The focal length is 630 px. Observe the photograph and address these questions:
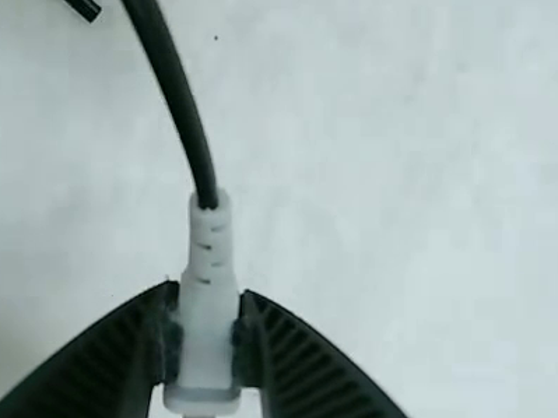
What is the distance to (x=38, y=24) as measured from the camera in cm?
17.0

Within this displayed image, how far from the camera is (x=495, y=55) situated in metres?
0.181

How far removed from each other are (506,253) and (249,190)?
0.085 m

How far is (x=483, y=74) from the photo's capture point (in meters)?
0.183

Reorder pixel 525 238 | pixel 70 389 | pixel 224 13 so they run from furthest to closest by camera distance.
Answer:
pixel 525 238
pixel 224 13
pixel 70 389

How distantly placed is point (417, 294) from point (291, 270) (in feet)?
0.140

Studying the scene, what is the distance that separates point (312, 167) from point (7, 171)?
0.094m

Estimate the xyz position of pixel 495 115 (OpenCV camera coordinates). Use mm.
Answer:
(61, -27, 189)

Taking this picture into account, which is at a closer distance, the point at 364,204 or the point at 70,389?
the point at 70,389

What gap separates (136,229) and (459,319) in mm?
113

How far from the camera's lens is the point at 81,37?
172 mm

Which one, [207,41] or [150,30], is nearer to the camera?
[150,30]

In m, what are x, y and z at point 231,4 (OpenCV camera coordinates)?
(-0.013, -0.055, 0.171)

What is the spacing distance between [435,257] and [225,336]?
103mm

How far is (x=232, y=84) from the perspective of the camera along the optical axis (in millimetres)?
181

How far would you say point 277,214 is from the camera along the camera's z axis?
20.1 cm

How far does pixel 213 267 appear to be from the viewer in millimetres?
127

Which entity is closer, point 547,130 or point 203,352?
point 203,352

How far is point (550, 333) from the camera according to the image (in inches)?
8.94

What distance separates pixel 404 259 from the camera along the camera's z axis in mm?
210

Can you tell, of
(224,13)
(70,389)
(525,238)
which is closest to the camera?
(70,389)

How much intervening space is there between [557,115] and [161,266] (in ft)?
0.417

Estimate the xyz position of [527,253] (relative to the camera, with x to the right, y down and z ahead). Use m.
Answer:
(0.079, 0.014, 0.211)
